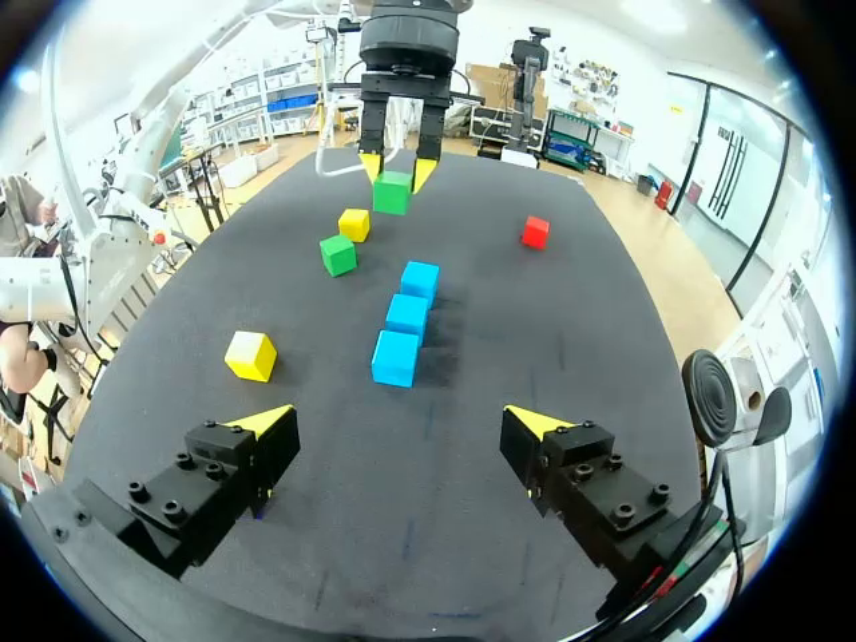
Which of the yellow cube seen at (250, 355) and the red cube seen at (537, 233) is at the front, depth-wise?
The yellow cube
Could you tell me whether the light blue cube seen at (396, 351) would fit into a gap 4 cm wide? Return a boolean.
True
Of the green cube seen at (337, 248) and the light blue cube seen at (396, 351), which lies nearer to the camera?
The light blue cube
